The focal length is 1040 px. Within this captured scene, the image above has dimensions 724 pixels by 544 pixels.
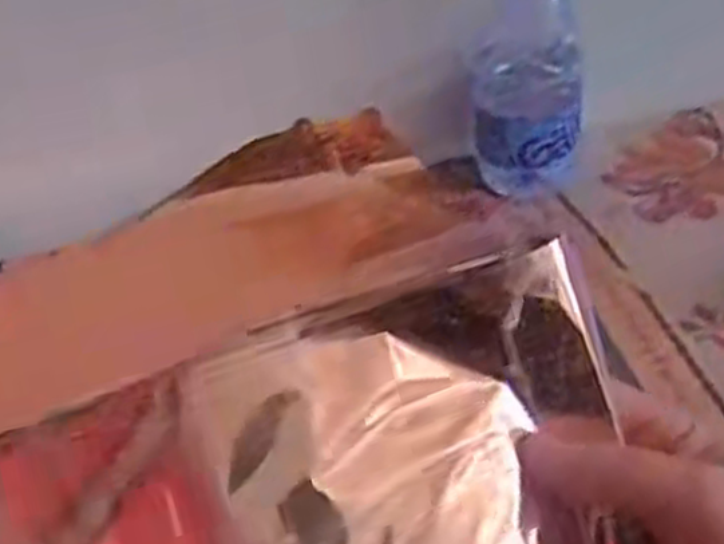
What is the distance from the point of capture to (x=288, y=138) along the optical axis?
2.096 feet

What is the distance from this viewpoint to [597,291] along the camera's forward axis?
0.553 metres

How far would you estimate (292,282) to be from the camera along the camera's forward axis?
64.5cm

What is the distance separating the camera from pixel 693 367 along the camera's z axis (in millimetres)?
506

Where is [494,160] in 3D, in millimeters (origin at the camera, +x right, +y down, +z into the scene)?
(83, -70, 650)

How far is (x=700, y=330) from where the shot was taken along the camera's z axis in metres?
0.524

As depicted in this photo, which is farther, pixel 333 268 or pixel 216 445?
pixel 333 268

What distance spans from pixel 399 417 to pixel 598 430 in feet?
0.204

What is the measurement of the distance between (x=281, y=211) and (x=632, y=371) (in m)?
0.242

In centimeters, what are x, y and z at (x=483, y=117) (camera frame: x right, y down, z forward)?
(7.6, -9.6, 64.8)

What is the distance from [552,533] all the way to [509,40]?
380 mm

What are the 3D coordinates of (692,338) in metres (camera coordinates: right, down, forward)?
(0.168, 0.034, 0.521)

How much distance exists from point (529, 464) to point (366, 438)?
0.051 m

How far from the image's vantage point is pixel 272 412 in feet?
0.993

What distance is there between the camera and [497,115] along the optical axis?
639 mm

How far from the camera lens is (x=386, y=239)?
0.658 meters

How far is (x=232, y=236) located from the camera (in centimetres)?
63.2

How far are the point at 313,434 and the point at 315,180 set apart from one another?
36.1cm

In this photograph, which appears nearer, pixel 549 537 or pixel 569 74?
pixel 549 537

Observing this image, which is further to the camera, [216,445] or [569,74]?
[569,74]

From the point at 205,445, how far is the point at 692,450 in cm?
14.6
